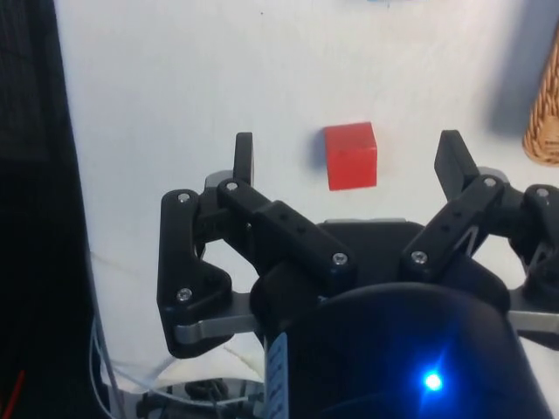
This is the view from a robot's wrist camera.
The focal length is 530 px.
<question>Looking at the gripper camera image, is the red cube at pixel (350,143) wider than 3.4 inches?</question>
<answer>no</answer>
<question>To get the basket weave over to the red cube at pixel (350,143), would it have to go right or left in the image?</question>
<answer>left</answer>
